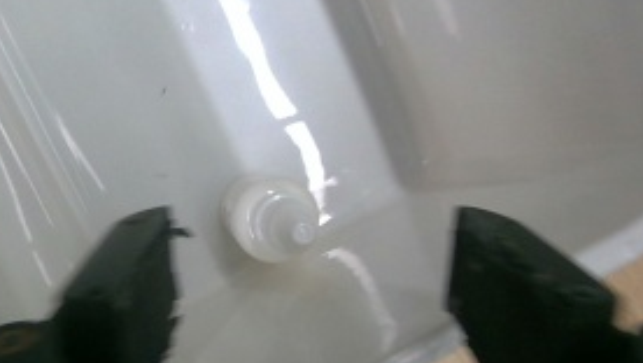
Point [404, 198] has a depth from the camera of 23 cm.
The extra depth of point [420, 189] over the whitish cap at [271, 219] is 3 cm.
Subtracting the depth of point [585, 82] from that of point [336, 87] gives 7 cm.
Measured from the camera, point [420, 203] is 23 cm away.
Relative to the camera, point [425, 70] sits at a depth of 23 cm.
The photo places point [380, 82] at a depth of 24 cm.
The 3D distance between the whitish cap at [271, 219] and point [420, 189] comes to 7 cm.
